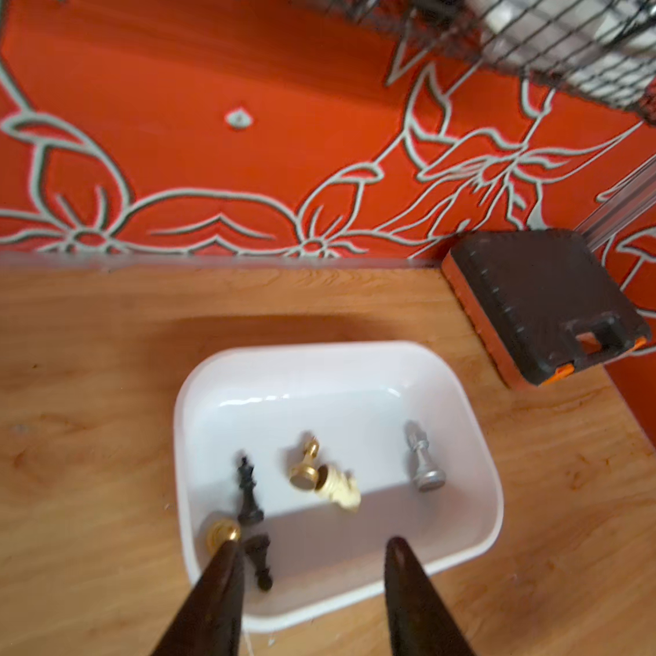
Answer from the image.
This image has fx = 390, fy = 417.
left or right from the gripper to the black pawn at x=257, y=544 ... left
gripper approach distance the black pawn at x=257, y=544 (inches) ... 4.9
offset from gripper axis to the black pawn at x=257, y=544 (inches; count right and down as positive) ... -1.6, 6.4
